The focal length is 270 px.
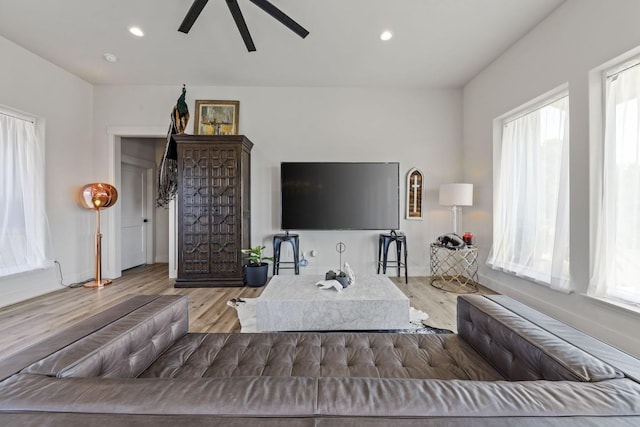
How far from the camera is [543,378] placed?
95 centimetres

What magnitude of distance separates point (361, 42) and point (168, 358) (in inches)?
133

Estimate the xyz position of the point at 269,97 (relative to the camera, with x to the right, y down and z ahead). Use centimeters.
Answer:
(-78, -180, 421)

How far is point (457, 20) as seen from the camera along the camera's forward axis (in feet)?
8.92

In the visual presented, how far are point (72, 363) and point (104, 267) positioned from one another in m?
4.17

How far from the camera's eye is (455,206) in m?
4.02

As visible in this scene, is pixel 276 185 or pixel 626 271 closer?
pixel 626 271

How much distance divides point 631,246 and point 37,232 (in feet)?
19.4

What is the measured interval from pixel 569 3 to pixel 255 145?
3.79m

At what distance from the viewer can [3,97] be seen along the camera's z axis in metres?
3.01

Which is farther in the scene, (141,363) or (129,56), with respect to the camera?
(129,56)

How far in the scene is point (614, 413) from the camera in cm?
57

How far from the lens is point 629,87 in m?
2.05

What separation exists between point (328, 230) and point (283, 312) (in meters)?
2.08

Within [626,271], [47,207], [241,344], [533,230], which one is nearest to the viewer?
[241,344]

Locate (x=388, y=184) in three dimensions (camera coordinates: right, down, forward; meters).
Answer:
(1.00, -0.42, 3.98)

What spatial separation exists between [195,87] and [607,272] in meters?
5.24

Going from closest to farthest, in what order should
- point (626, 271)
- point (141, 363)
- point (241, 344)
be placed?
point (141, 363), point (241, 344), point (626, 271)

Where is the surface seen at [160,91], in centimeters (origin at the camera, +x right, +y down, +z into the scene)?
(-244, -186, 415)

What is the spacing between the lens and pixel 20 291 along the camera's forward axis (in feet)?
10.4

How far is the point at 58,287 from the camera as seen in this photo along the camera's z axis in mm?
3602

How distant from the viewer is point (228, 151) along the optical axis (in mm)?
3701

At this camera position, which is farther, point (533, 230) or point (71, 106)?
point (71, 106)
